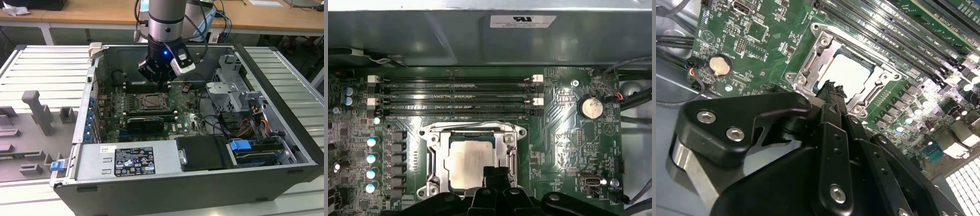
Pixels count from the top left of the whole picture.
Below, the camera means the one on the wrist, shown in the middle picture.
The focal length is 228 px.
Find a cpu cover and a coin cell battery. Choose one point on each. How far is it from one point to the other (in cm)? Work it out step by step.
Cpu cover: pixel (470, 133), depth ≈ 21.1 cm
Coin cell battery: pixel (591, 106), depth ≈ 21.1 cm
Gap across the image ≈ 11.6 cm
Depth gap = 21.1 - 21.1 = 0.0 cm
Straight-line distance = √(gap across the image² + depth gap²) = √(11.6² + 0.0²) = 11.6 cm
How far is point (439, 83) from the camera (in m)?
0.216
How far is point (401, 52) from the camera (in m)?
0.180
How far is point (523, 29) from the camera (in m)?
0.121
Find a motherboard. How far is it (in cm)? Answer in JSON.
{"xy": [568, 144], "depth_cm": 21.5}
